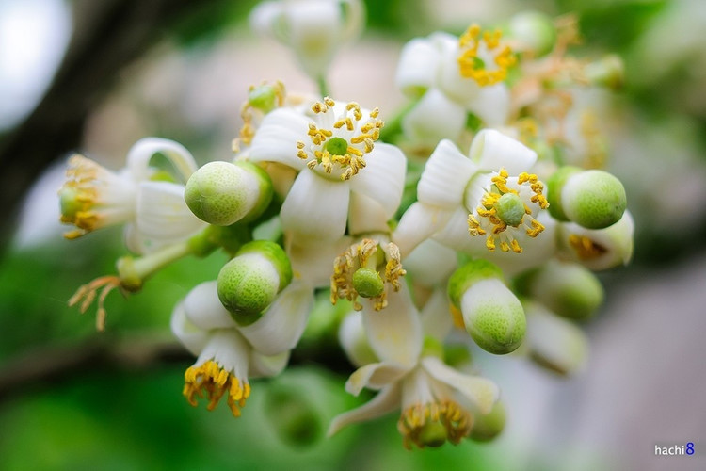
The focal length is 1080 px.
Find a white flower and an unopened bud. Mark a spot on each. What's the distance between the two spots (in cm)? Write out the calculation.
White flower: at (415, 381), depth ≈ 21.6 cm
Unopened bud: at (228, 192), depth ≈ 18.7 cm
Difference across the image ≈ 5.0 cm
Depth difference = 21.6 - 18.7 = 2.9 cm
Straight-line distance = sqrt(difference across the image^2 + depth difference^2) = sqrt(5.0^2 + 2.9^2) = 5.8 cm
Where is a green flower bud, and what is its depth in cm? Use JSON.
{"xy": [488, 307], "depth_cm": 19.6}
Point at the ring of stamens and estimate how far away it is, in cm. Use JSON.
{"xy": [334, 138], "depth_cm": 19.6}
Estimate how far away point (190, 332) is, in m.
0.21
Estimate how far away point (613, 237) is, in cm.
21.0
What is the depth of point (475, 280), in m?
0.20
